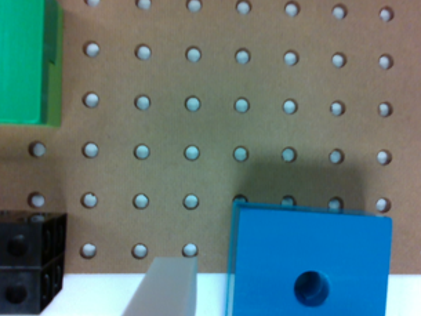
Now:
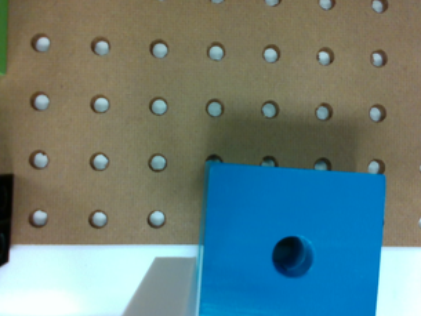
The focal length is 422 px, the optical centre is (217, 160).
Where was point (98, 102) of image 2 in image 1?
[140, 150]
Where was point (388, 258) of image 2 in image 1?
[394, 283]
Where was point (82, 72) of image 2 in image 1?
[126, 124]
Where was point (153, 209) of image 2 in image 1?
[187, 242]
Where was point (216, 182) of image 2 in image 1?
[245, 225]
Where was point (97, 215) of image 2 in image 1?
[138, 248]
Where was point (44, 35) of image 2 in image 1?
[93, 92]
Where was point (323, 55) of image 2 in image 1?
[336, 107]
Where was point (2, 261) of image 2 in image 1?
[57, 289]
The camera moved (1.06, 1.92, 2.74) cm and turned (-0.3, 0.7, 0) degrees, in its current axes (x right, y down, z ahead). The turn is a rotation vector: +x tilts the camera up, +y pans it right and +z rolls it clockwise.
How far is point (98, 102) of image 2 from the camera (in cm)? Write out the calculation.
Match in image 1: (140, 150)
Lens distortion: small
Corrected for the turn = (140, 150) rotated by (0.3, -0.7, 0) degrees = (135, 148)
Shift in y = 148 - 102 = 46 px
Pixels from centre = 148 - 160 = -12 px
Depth = (focal length * move down - pixels from centre * move ahead) / shift = (422 * 1.92 - (-12) * 2.74) / 46 = (810.24 - (-32.88)) / 46 = 843.12 / 46 = 18.3 cm
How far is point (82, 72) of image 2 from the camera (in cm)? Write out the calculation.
Match in image 1: (126, 124)
Lens distortion: small
Corrected for the turn = (126, 124) rotated by (0.3, -0.7, 0) degrees = (121, 122)
Shift in y = 122 - 72 = 50 px
Pixels from centre = 122 - 160 = -38 px
Depth = (focal length * move down - pixels from centre * move ahead) / shift = (422 * 1.92 - (-38) * 2.74) / 50 = (810.24 - (-104.12)) / 50 = 914.36 / 50 = 18.3 cm
